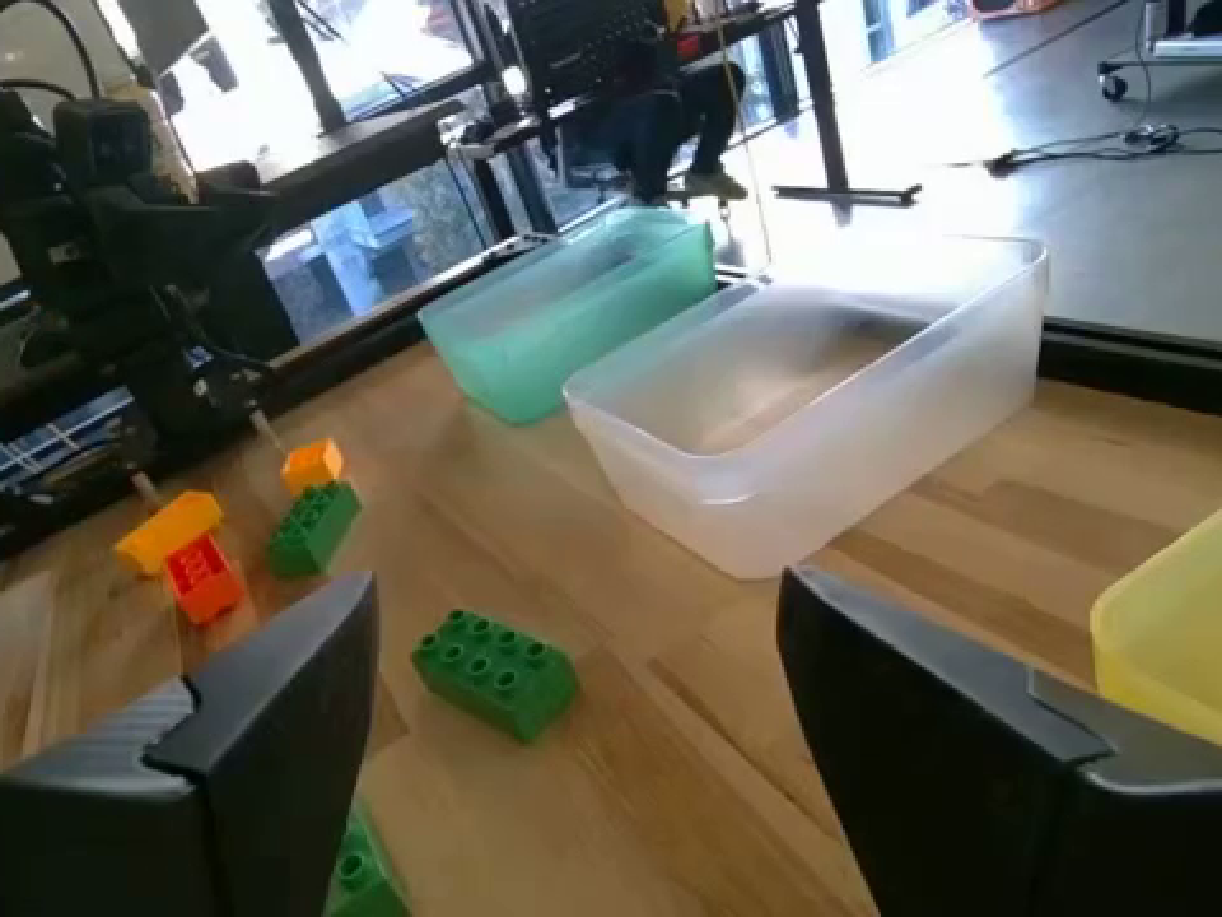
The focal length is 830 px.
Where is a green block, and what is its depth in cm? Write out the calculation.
Position in the image: (490, 671)
Endpoints: (473, 711), (516, 633)
Size in the image = sqrt((516 - 473)**2 + (711 - 633)**2) = 89 px
Actual size ~ 3.3 cm
Depth = focal length * actual size / size in the image = 830 * 3.3 / 89 = 30.8 cm
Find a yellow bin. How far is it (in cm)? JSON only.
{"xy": [1197, 625], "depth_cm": 19.7}
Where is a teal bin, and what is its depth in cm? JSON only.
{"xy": [581, 304], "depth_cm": 51.4}
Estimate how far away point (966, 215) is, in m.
2.664
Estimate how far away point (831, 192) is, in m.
3.291
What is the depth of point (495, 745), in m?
0.309
